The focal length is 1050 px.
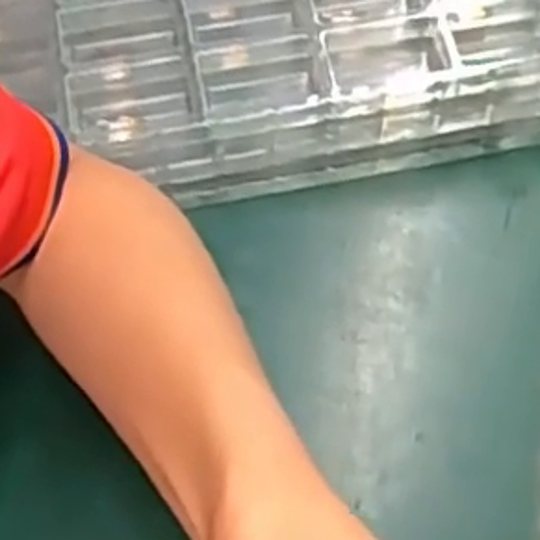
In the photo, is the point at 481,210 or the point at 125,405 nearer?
the point at 125,405

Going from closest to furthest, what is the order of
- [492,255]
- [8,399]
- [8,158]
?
[8,158] → [8,399] → [492,255]

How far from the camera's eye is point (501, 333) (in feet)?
1.495

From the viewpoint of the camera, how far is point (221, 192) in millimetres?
486

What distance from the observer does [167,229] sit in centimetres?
36.8

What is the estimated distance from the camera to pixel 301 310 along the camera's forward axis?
458 millimetres

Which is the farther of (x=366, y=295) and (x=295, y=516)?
(x=366, y=295)

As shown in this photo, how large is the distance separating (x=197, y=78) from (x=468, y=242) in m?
0.144

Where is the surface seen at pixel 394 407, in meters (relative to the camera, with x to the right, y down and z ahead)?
(0.051, 0.056, 0.434)

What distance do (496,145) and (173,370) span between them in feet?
0.817

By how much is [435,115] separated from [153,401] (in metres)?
0.222

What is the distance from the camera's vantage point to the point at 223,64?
0.487 metres

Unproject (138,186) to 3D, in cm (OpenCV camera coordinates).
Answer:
(-4.8, -3.1, 39.4)

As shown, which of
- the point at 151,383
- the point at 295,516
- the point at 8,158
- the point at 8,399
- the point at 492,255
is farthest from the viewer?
the point at 492,255

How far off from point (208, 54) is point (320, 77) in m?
0.053

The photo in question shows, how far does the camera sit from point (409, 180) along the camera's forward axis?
0.494 meters

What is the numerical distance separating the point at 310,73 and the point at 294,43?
1.6cm

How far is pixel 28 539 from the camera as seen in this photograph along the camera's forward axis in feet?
1.346

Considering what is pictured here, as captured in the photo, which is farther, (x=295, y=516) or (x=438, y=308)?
(x=438, y=308)

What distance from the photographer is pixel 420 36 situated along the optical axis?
1.597ft

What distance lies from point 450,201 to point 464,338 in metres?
0.070

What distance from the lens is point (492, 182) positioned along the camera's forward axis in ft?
1.610

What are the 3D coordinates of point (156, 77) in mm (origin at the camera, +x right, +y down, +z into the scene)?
(-51, -88, 482)
